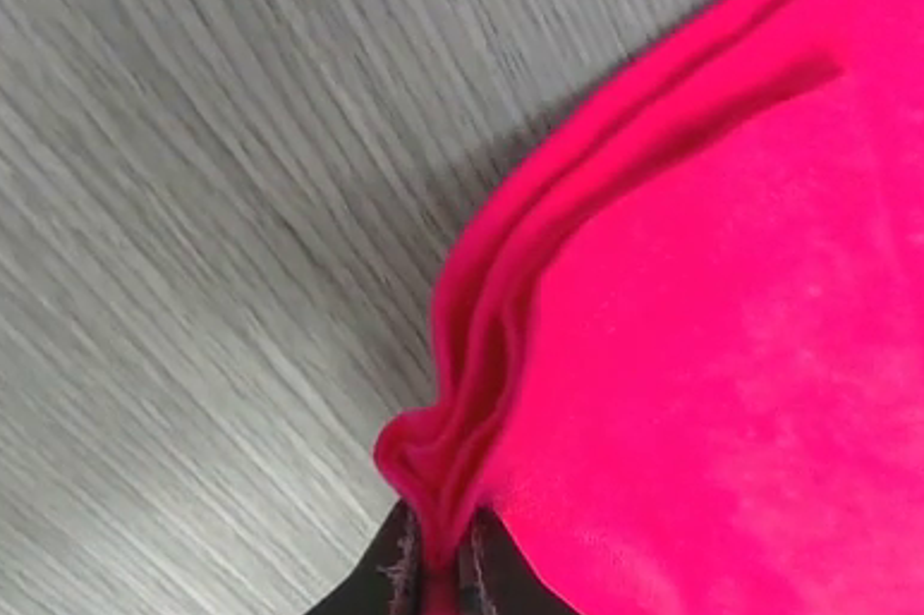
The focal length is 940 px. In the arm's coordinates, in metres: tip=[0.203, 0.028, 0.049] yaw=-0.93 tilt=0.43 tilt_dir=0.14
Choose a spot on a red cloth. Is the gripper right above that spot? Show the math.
Red cloth: pixel (865, 381)
Spot straight below the gripper: (425, 472)
Gap right in the image ≈ 0.098 m
Gap up in the image ≈ -0.001 m
Image right, in the arm's axes = (cos(yaw), sin(yaw)) = (cos(-0.93), sin(-0.93)) = (0.598, -0.802)
Image up, in the arm's axes = (-sin(yaw), cos(yaw)) = (0.802, 0.598)
Move = gap right × image right + gap up × image up = 0.098 × (0.598, -0.802) + (-0.001) × (0.802, 0.598) = (0.058, -0.079) m
Target = tip + move = (0.203, 0.028) + (0.058, -0.079) = (0.261, -0.051) m
Length of the move = √(0.058² + (-0.079)²) = 0.098 m
Lined up (within 0.02 m)? 0.098 ≥ 0.02, so no
